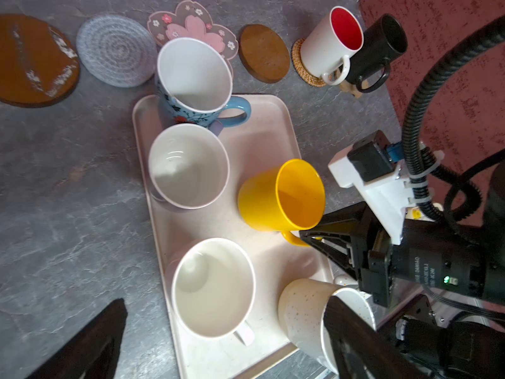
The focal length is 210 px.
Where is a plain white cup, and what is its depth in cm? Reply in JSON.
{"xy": [211, 282], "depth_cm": 27.9}
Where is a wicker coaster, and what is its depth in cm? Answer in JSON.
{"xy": [312, 81], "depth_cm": 44.8}
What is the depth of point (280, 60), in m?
0.41
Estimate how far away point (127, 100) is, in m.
0.30
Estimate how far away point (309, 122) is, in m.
0.43
